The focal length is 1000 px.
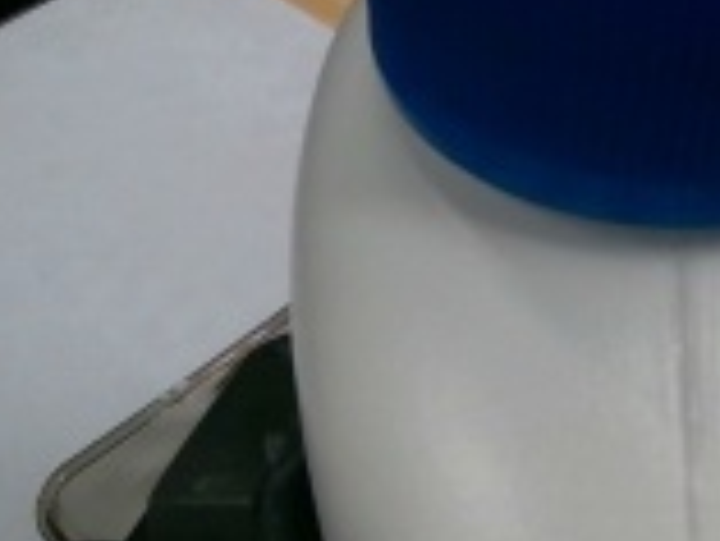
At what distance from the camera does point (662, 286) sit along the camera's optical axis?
0.204ft

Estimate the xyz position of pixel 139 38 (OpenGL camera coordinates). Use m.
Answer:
(-0.086, 0.093, -0.429)

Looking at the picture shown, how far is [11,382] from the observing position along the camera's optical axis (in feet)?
1.057

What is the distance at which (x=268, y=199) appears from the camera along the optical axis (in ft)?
1.185

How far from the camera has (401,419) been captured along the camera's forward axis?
6.6 centimetres

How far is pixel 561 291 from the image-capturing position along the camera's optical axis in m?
0.064

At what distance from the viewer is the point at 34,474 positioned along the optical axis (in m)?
0.299

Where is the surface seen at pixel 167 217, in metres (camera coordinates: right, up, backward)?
(-0.065, 0.018, -0.361)

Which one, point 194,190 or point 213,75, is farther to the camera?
point 213,75

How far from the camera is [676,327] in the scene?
61mm

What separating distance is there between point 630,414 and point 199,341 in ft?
0.888

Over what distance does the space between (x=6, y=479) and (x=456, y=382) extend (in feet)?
0.862

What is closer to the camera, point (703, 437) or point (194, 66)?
point (703, 437)

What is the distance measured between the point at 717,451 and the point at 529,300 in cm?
1.5

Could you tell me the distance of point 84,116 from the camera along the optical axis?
40.0 centimetres

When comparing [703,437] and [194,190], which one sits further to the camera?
[194,190]

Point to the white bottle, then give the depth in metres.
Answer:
[648,479], 0.060 metres
